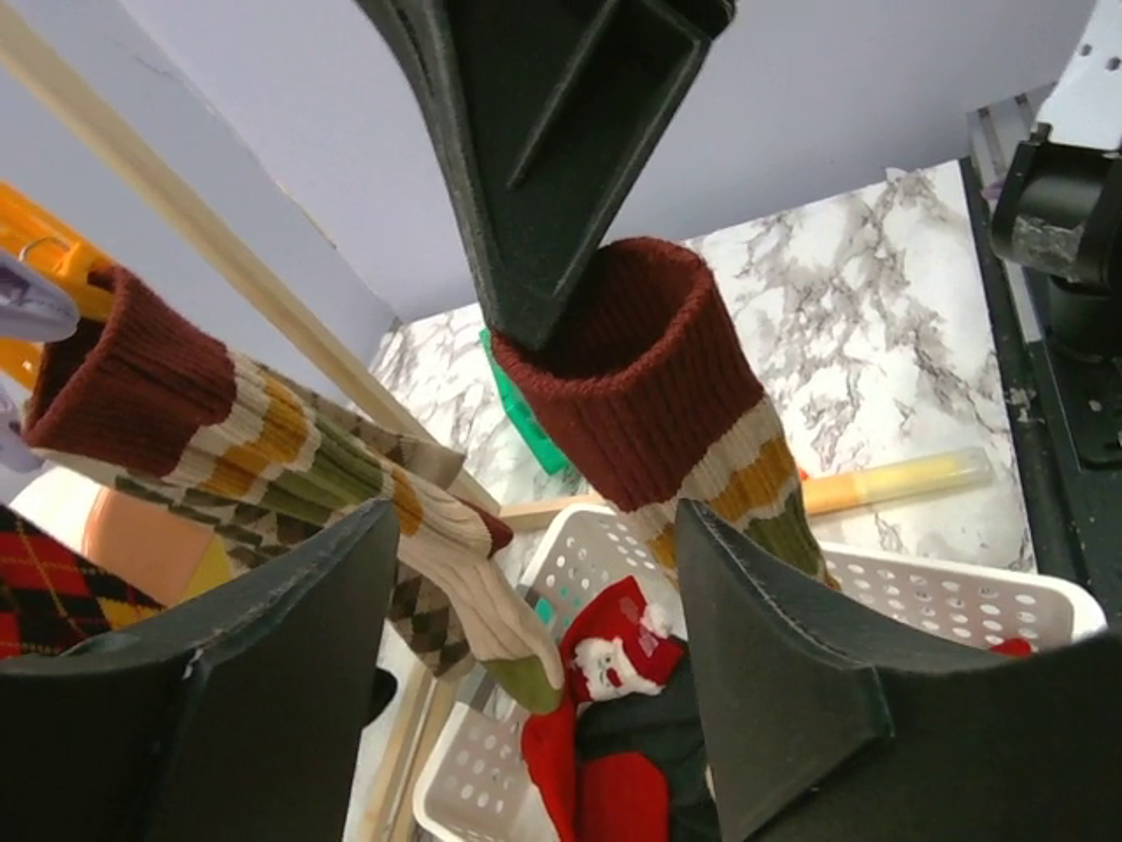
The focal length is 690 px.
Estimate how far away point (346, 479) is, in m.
0.243
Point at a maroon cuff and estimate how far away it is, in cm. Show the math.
Location: (644, 378)
Opposite edges: (554, 439), (723, 302)
Apparent span = √((723 − 554)² + (439 − 302)²) = 218 px
Actual span ≈ 4.7 cm
Distance from the camera = focal length × actual span / apparent span = 690 × 4.7 / 218 = 14.9 cm
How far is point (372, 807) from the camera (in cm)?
44.4
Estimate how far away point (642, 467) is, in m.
0.151
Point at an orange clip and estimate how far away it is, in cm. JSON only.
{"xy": [32, 235], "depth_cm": 19.3}
